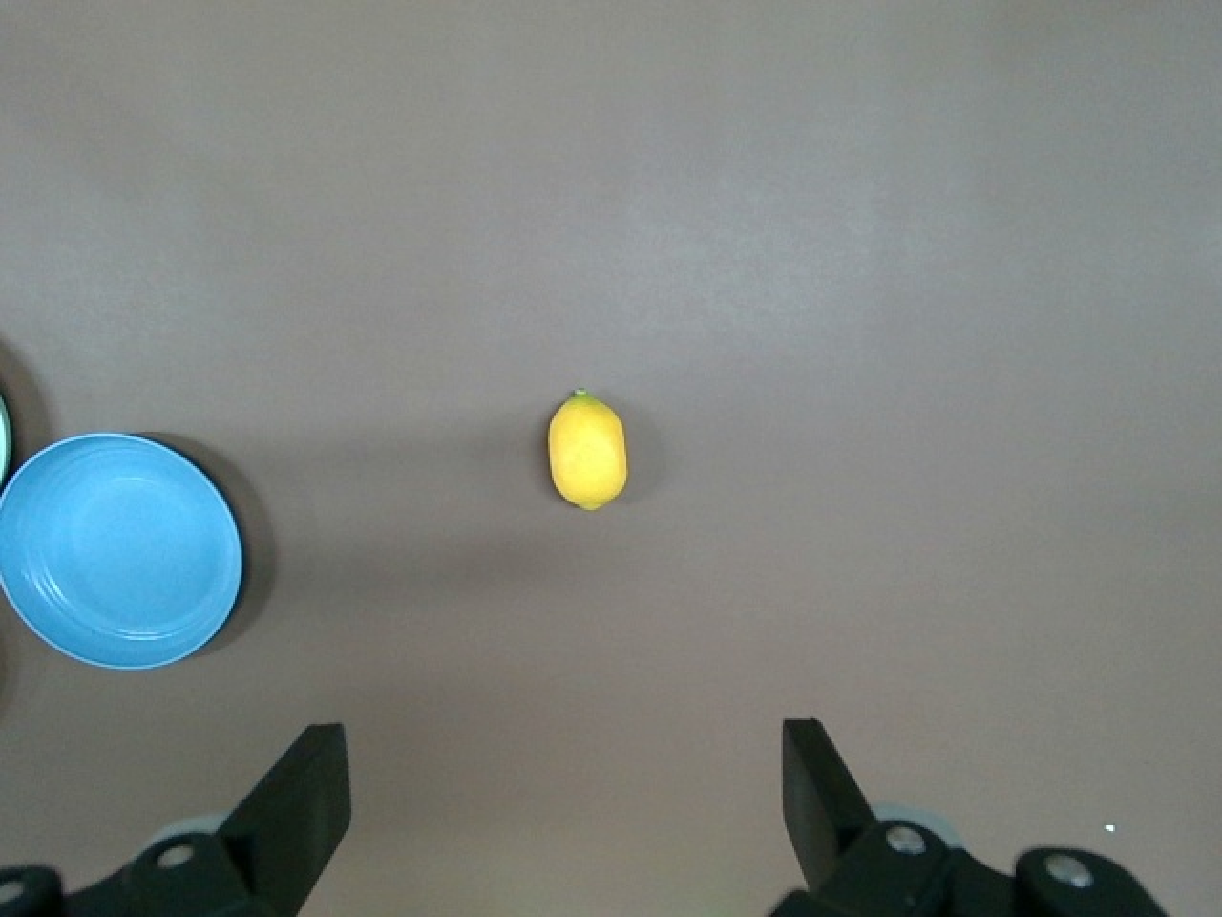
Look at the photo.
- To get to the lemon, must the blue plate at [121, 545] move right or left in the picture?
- right
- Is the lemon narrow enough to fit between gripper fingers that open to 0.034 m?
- no
